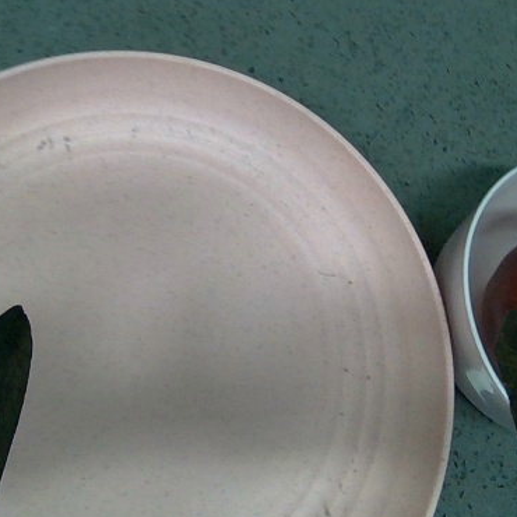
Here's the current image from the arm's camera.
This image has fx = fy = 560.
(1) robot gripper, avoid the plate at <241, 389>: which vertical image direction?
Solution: up
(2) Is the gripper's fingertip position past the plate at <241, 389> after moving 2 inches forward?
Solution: No
